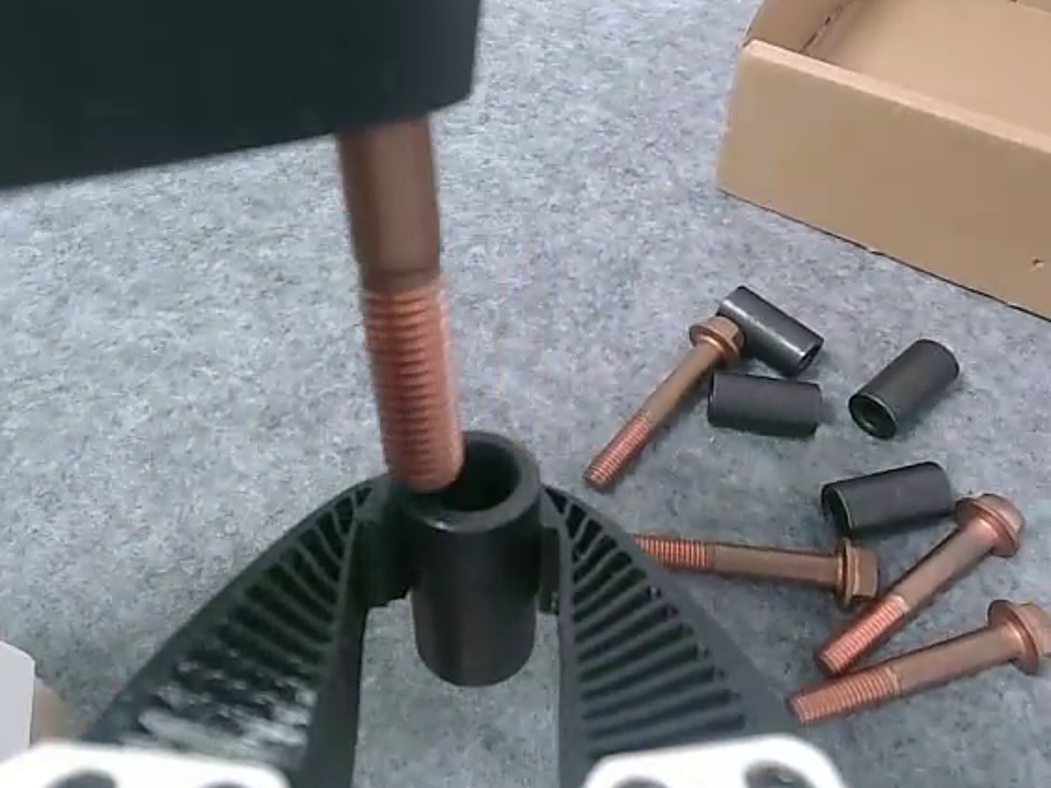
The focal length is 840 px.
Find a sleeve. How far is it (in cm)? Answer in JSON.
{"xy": [472, 613], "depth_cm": 12.4}
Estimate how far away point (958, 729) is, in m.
0.232
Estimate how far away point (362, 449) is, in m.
0.289
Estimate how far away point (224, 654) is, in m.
0.089
